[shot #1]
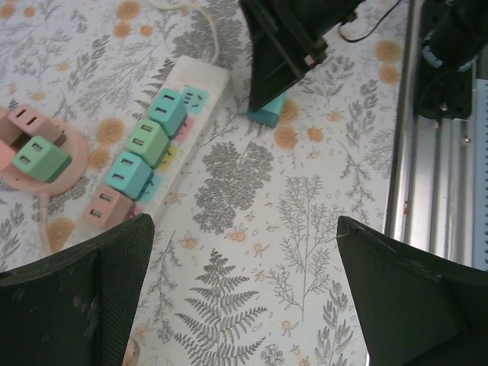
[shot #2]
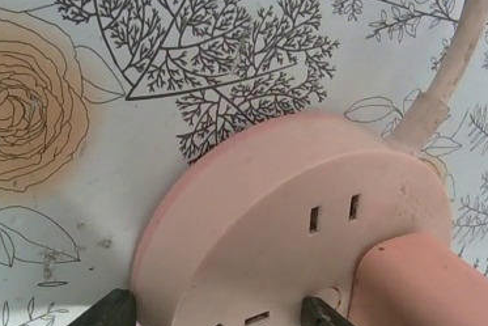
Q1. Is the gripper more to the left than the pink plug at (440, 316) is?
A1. yes

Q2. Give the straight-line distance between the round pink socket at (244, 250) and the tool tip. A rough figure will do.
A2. ~3 cm

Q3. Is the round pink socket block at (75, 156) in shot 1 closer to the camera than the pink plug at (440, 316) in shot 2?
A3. no

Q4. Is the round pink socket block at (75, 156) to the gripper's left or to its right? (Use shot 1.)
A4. left

